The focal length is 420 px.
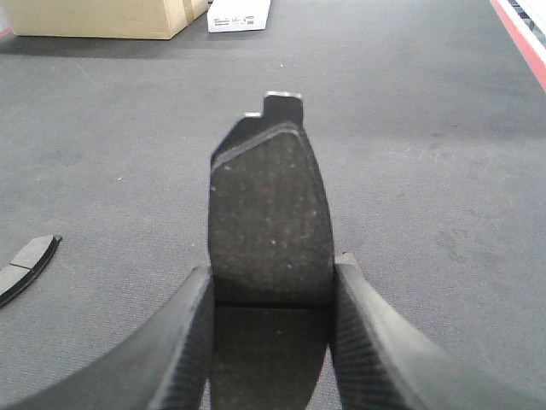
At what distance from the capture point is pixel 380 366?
0.077 meters

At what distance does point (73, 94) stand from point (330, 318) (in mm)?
833

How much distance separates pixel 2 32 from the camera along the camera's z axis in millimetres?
1176

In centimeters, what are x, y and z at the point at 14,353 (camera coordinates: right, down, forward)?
(-23.5, 14.8, 38.6)

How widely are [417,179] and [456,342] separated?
0.743ft

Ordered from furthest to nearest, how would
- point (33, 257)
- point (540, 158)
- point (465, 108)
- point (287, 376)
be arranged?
point (465, 108) → point (540, 158) → point (33, 257) → point (287, 376)

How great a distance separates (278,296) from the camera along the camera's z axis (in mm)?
117

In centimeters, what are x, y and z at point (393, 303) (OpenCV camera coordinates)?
(11.3, 10.5, 39.5)

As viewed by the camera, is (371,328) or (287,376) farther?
(287,376)

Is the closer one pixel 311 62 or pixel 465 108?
pixel 465 108

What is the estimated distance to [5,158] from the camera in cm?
65.0

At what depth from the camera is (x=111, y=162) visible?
2.030ft

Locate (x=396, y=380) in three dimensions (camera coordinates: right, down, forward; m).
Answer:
(0.020, 0.031, 0.069)

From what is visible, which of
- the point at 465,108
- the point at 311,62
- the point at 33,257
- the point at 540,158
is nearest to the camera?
the point at 33,257

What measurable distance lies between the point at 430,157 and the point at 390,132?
0.263ft

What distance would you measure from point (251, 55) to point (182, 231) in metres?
0.535

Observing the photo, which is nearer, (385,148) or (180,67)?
(385,148)

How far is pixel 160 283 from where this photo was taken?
0.436 m

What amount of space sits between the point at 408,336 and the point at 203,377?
0.160ft

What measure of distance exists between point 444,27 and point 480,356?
80.5 centimetres

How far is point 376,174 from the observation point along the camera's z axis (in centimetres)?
55.0

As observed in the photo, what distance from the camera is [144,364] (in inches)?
2.88

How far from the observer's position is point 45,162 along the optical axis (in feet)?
2.074
